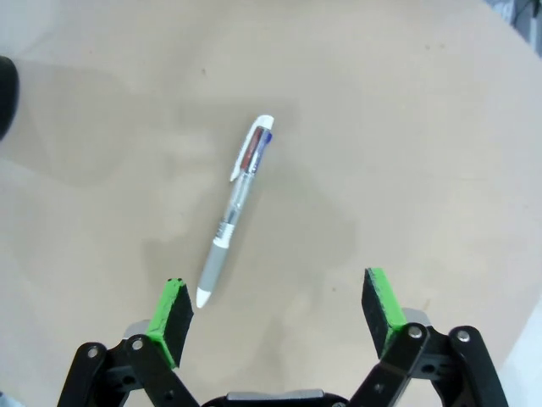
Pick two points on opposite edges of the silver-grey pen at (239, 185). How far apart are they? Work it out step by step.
Real span: about 13.9 cm
Opposite edges: (195, 304), (266, 115)
Apparent span = sqrt((266 - 195)^2 + (304 - 115)^2) = 202 px
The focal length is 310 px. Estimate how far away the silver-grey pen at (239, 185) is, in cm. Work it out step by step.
Distance = focal length * real span / apparent span = 310 * 13.9 / 202 = 21.3 cm
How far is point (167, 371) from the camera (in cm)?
7.8
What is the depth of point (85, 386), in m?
0.069
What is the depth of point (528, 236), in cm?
25.8
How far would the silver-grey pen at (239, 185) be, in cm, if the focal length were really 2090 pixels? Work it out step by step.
Distance = focal length * real span / apparent span = 2090 * 13.9 / 202 = 143.8 cm
